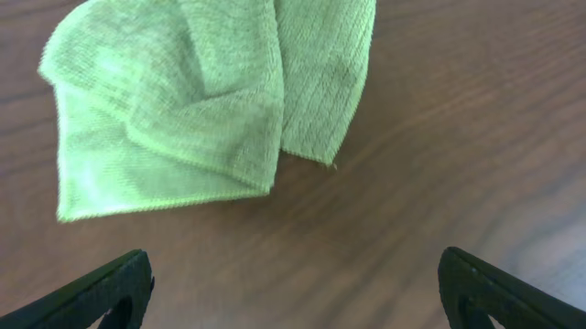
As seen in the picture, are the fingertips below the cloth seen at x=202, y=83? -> Yes.
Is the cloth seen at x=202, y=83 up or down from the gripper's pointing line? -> Up.
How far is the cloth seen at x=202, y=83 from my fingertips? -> 13.8 cm.
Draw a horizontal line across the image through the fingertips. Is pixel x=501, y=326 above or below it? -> Below.
